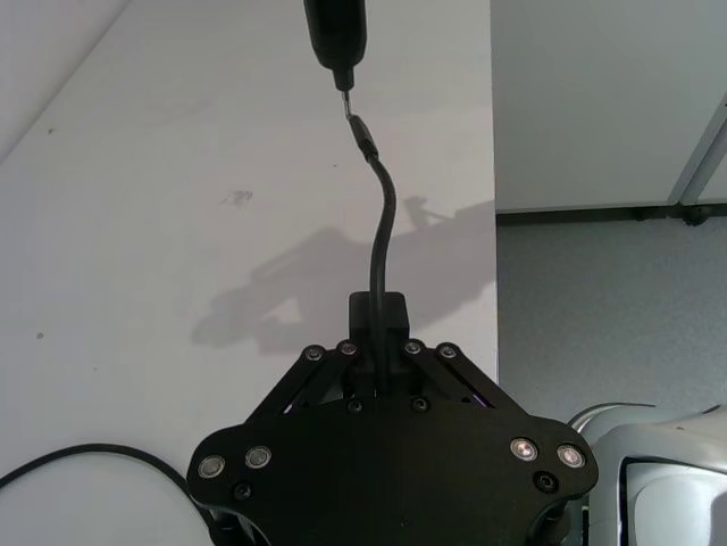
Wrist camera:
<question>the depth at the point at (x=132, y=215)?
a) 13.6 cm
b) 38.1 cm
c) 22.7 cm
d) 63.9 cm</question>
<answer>b)</answer>
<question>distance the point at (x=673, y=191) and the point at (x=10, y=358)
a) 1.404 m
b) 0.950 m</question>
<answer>a)</answer>
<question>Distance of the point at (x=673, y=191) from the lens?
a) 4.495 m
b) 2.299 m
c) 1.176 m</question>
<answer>c)</answer>
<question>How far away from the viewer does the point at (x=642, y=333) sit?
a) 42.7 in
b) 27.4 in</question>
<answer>a)</answer>
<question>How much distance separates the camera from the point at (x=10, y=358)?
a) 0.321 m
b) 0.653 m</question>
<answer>a)</answer>
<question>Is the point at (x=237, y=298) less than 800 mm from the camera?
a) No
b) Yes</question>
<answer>b)</answer>
